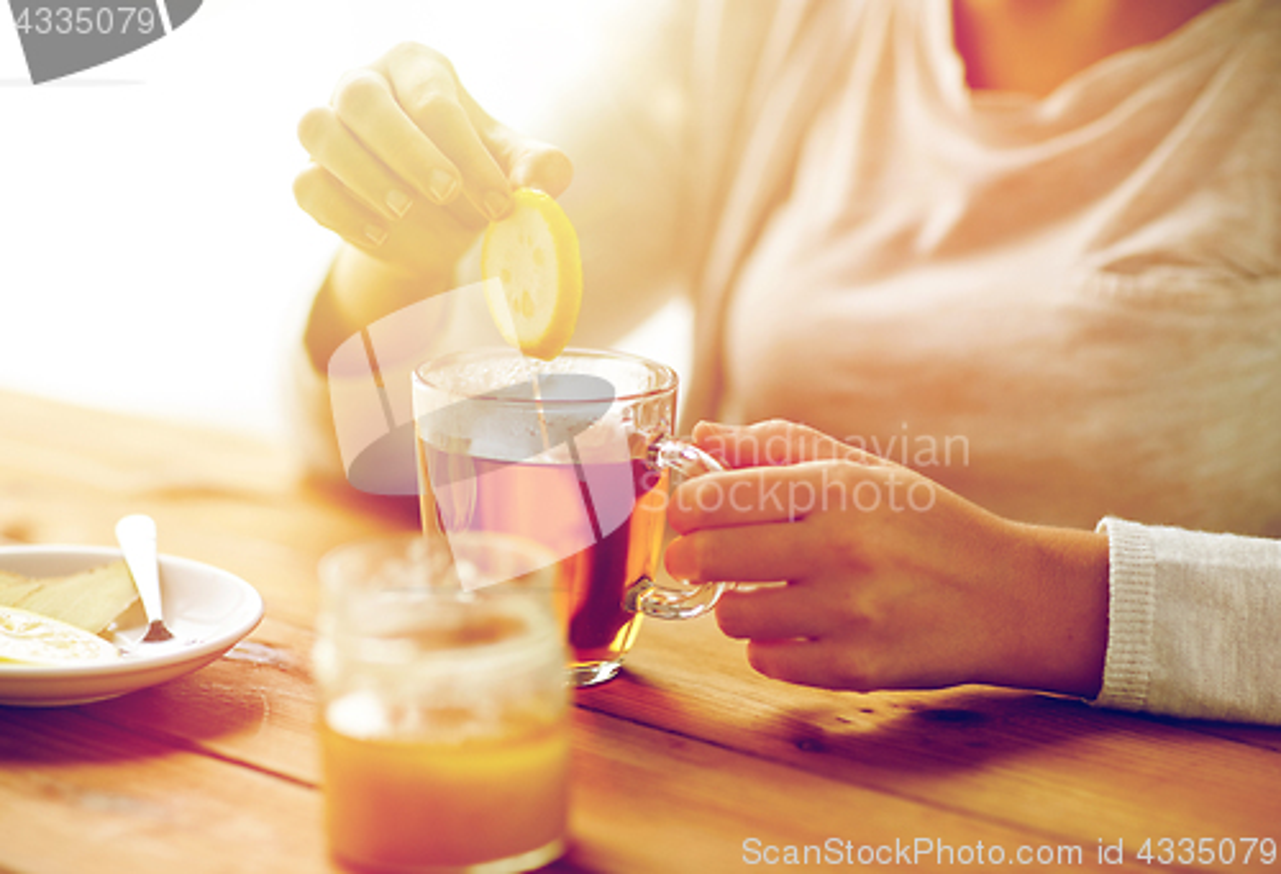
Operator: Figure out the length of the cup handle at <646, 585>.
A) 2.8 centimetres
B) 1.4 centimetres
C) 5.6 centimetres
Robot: C) 5.6 centimetres
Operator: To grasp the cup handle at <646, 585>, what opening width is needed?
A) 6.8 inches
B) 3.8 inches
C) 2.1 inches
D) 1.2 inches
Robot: D) 1.2 inches
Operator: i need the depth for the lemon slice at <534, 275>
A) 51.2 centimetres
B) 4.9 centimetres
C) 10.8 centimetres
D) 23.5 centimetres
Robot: A) 51.2 centimetres
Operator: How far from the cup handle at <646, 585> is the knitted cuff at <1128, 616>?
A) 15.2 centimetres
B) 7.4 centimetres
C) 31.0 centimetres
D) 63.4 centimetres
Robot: A) 15.2 centimetres
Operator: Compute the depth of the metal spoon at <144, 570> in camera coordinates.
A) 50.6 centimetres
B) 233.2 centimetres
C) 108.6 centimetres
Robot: A) 50.6 centimetres
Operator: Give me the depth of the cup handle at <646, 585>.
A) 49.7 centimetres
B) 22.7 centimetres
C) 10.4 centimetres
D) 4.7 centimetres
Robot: A) 49.7 centimetres
